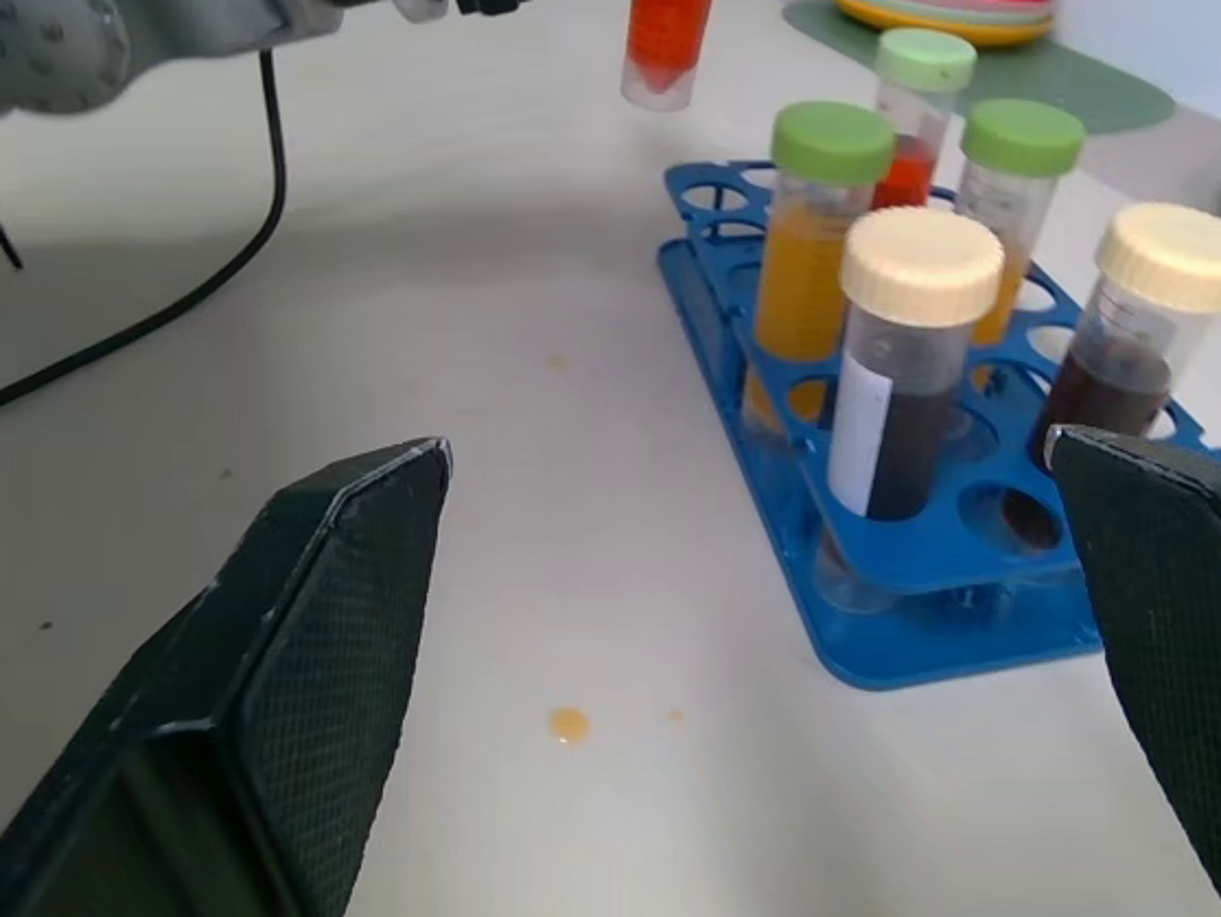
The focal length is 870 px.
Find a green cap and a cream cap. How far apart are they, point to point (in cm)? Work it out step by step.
Green cap: at (1020, 136), depth: about 24.8 cm
Cream cap: at (924, 268), depth: about 17.9 cm
Offset in the image plane: about 6.8 cm
Depth offset = 24.8 - 17.9 = 6.9 cm
Distance = sqrt(offset in the image plane^2 + depth offset^2) = sqrt(6.8^2 + 6.9^2) = 9.7 cm
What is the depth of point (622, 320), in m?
0.365
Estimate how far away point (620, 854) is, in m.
0.196
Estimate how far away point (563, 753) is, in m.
0.214
